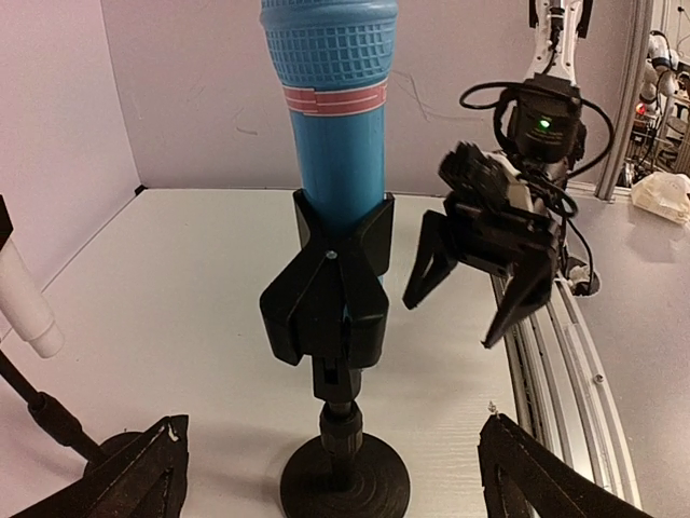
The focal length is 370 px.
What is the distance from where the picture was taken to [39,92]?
455mm

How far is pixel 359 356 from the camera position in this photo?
0.377 feet

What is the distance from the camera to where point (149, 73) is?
2.097 ft

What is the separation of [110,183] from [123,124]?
14.3cm

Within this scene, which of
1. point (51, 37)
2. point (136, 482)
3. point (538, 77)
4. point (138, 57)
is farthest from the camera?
point (138, 57)

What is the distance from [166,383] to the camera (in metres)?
0.360

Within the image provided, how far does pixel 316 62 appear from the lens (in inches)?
3.92

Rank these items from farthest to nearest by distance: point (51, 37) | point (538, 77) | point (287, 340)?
point (51, 37), point (538, 77), point (287, 340)

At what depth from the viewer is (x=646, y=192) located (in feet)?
1.911

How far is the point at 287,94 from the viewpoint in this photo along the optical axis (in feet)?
0.376

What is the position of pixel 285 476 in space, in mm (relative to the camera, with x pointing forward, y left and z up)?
(270, 42, -189)

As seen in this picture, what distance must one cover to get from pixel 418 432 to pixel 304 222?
0.261 meters

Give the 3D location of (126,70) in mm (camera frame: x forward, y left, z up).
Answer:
(637, 448, 392)

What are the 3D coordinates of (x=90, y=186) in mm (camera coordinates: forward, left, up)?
(629, 500, 136)

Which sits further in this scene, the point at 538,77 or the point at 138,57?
the point at 138,57

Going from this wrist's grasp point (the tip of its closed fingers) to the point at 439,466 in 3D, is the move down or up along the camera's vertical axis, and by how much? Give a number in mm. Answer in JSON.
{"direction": "down", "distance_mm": 137}

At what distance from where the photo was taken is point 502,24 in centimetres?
50.4

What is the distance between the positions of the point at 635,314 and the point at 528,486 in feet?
1.613

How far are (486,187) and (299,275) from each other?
0.156 meters

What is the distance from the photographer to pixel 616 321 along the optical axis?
38.1 cm

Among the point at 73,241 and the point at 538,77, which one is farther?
the point at 73,241

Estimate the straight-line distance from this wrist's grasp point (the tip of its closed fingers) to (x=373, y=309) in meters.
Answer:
0.041

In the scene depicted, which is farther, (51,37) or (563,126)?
(51,37)

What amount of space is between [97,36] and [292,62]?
0.773m

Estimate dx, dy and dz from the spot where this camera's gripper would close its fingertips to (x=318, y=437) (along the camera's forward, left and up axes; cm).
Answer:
(20.9, 1.4, -11.4)

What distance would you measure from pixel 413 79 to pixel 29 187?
0.703m

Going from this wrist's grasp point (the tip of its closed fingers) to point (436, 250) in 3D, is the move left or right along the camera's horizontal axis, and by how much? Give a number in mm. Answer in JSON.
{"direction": "right", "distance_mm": 83}
